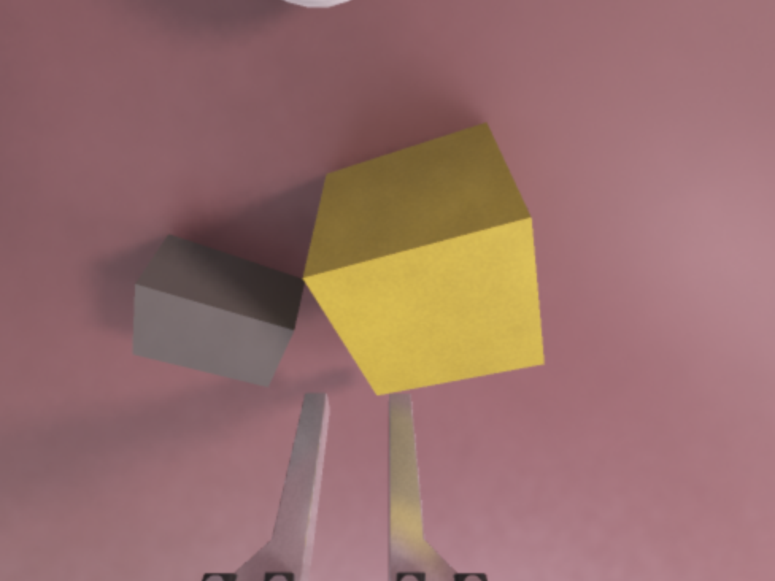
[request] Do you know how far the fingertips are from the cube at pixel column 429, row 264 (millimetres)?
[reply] approx. 83 mm
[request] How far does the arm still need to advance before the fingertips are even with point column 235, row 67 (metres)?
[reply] approx. 0.017 m
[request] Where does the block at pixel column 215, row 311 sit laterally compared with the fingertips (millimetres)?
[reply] left by 34 mm
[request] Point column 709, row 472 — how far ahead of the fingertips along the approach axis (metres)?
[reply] approx. 0.020 m
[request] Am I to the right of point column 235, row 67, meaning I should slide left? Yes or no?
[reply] yes
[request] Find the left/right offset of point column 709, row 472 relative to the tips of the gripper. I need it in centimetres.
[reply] right by 19.1 cm
